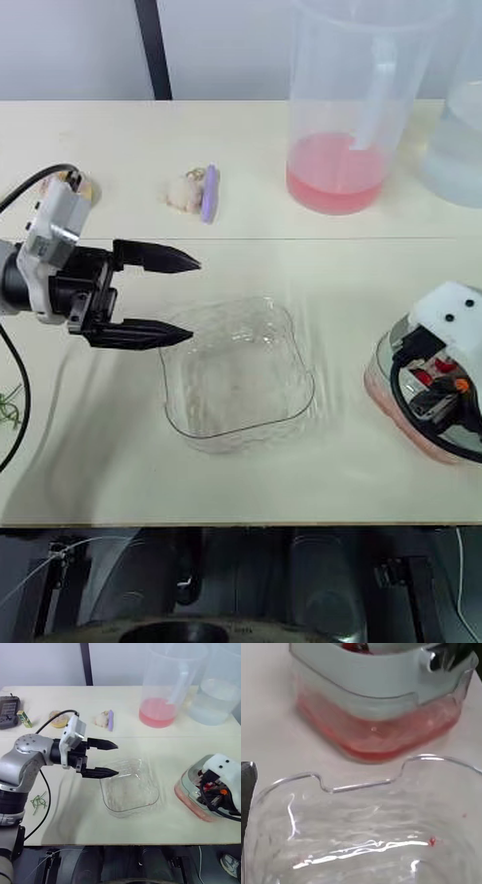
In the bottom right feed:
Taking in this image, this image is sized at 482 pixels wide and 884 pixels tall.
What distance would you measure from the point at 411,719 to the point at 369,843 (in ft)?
0.374

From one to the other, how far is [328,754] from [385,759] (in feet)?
0.174

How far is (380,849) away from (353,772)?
0.277 ft

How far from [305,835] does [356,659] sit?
5.23 inches

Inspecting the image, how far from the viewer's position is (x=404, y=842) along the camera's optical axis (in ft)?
0.917

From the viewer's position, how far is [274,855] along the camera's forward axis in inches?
10.39

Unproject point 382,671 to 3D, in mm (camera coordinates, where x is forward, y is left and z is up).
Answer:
(272, -15, 66)

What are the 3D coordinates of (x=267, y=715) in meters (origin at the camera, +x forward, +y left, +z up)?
(0.396, 0.098, 0.050)

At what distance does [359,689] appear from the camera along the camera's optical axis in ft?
0.941

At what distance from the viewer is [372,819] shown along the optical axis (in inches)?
11.53

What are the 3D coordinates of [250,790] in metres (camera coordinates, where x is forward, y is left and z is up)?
(0.093, 0.027, -0.006)

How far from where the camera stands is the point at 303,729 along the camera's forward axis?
380 mm

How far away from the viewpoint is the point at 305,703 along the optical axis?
1.194 ft

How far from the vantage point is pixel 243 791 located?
0.291ft

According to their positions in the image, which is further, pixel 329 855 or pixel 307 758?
pixel 307 758

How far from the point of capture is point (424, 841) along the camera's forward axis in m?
0.280

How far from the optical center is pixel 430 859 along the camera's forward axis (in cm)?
27.1

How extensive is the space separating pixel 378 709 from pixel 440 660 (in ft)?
0.191
